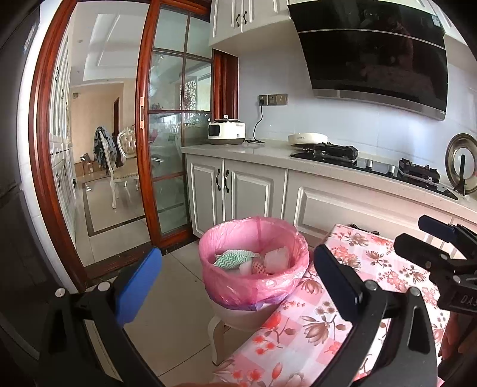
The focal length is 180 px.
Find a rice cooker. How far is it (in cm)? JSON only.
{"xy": [226, 131], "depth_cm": 120.7}
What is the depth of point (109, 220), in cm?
177.3
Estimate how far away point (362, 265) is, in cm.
38.9
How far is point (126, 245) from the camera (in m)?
1.391
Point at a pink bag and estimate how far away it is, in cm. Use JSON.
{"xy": [257, 234], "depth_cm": 50.9}
